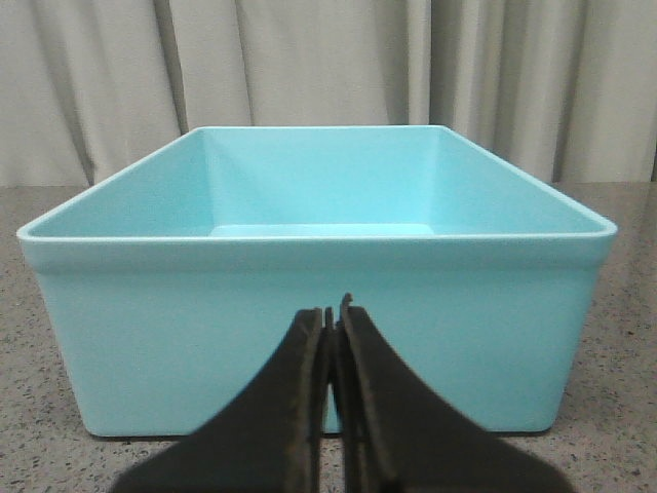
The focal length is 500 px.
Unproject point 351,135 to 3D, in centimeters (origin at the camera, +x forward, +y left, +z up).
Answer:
(48.5, -2.1, 8.5)

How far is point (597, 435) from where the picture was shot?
0.759 ft

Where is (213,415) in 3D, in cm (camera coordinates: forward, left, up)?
(22.6, 5.2, -8.5)

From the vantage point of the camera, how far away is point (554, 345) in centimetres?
21.1

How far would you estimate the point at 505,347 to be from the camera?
8.29 inches

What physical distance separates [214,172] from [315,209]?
106 mm

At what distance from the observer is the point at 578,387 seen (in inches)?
10.42

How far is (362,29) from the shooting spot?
62.0cm

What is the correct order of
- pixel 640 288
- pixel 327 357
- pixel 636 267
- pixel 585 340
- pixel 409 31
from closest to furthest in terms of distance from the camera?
pixel 327 357, pixel 585 340, pixel 640 288, pixel 636 267, pixel 409 31

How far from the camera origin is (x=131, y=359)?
0.21 m

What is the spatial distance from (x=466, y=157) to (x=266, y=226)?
21.6 cm

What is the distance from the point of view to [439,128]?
479mm

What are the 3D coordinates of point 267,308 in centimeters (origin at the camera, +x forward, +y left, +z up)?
(20.3, 2.5, -3.4)

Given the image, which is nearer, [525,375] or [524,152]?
[525,375]

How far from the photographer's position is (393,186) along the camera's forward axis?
49.9 cm

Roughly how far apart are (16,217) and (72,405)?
37.9 centimetres

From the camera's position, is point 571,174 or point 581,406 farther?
point 571,174

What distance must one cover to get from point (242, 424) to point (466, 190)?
0.34 metres

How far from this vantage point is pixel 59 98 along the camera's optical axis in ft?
2.12

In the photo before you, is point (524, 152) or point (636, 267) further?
point (524, 152)

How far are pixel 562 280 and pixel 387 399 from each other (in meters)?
0.15

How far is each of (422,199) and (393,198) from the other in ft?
0.09

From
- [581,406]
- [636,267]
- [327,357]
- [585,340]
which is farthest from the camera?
[636,267]
